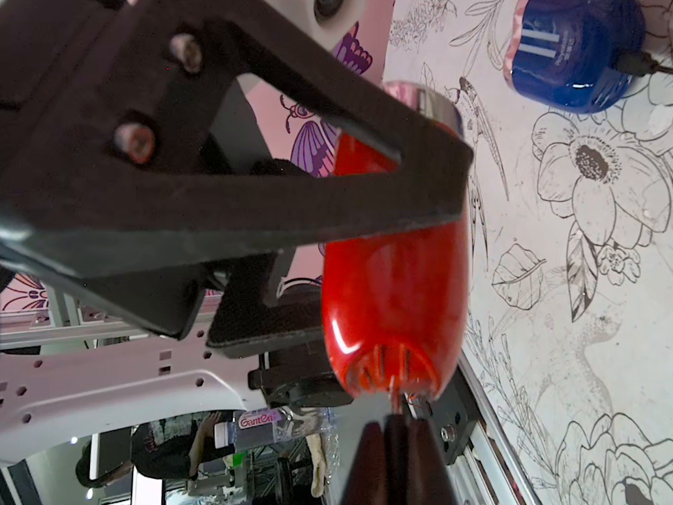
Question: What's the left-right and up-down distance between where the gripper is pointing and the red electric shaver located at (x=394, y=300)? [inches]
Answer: 0.0 inches to the left, 1.2 inches up

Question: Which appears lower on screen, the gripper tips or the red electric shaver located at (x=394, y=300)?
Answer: the gripper tips

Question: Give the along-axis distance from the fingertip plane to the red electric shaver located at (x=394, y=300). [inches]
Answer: 0.3 inches

